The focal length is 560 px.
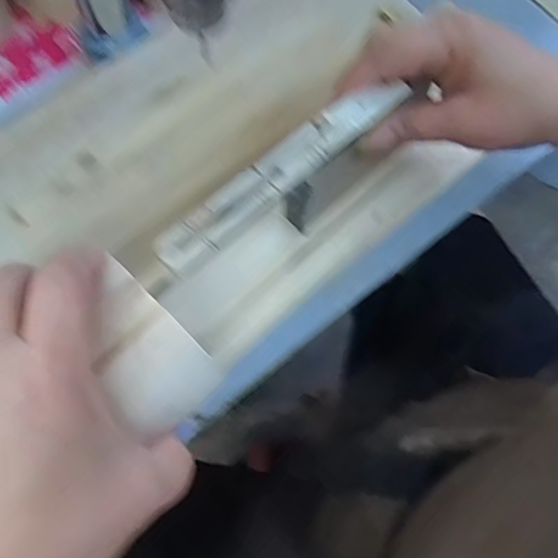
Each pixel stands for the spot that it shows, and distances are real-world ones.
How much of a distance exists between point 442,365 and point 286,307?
0.157m

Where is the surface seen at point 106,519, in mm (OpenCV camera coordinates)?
(-54, 75, 174)

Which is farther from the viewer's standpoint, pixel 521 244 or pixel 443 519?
pixel 521 244

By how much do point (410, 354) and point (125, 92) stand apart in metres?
0.294

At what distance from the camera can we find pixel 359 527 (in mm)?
305

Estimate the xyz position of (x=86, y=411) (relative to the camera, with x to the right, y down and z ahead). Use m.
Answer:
(-0.062, 0.042, 0.178)

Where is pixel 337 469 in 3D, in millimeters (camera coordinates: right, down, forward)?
(36, 117, 344)

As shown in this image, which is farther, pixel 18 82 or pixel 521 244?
pixel 521 244

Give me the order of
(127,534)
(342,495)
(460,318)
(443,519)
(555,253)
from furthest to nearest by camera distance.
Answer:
(555,253)
(460,318)
(342,495)
(443,519)
(127,534)

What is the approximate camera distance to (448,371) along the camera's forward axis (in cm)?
42.6

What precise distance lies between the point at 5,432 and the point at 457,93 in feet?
0.768

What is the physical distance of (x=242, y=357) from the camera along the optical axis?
34.7cm

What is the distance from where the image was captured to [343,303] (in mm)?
365

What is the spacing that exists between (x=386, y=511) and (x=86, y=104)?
309 millimetres

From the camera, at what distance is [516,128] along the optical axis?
0.263 m

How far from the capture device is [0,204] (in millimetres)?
342

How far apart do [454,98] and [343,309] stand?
15.4cm

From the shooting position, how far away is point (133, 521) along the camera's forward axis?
0.182m

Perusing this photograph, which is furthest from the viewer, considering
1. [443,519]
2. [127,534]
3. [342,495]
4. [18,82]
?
[18,82]

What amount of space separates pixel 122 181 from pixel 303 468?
0.222 metres

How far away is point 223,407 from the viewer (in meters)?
0.347

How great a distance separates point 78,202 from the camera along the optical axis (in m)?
0.341

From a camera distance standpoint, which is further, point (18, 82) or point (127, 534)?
point (18, 82)
